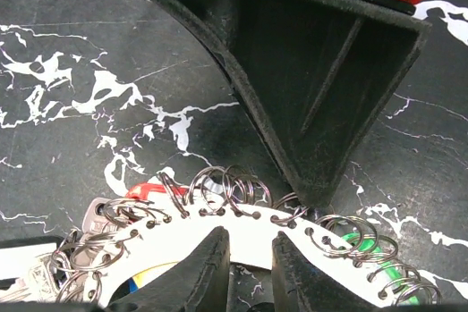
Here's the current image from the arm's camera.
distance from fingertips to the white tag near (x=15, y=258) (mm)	115
